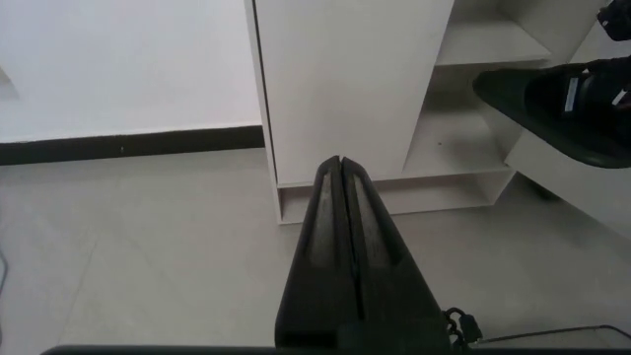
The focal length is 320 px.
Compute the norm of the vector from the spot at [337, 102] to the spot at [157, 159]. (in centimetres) Approx. 51.8 cm
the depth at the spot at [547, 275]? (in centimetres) Approx. 62.4 cm
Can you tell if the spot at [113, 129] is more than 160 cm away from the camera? No
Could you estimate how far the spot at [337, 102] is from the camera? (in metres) Approx. 0.456 m
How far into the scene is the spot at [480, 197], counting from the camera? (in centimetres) Approx. 72.7 cm
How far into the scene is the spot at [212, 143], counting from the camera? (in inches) Approx. 30.6 in
